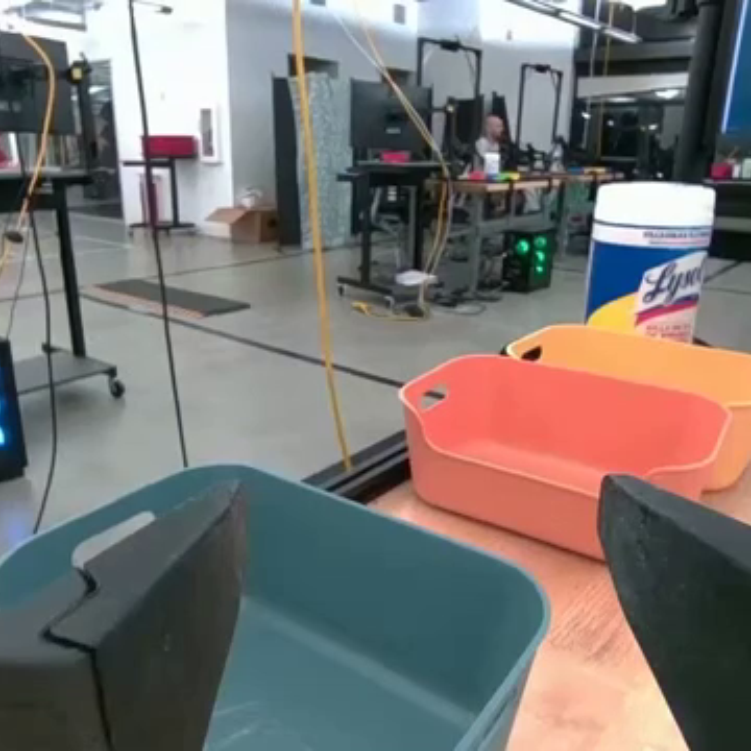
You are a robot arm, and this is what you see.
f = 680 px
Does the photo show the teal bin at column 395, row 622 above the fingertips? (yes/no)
no
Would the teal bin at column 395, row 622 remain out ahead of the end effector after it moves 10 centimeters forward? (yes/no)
yes
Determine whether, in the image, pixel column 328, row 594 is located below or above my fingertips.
below
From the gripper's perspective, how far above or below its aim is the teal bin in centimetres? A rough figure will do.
16 down
